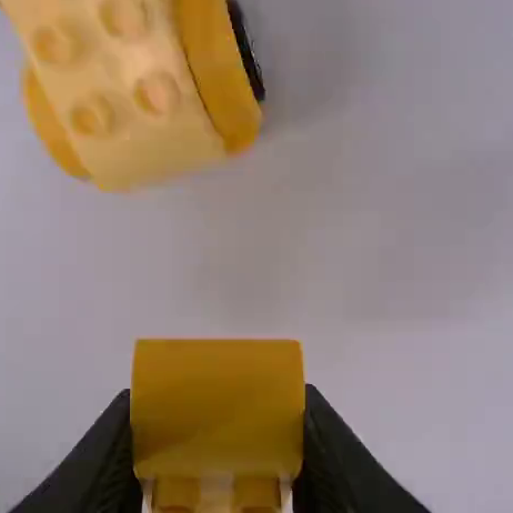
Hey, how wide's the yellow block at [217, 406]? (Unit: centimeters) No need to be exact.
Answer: ~3 cm
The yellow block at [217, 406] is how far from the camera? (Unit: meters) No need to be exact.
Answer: ~0.08 m
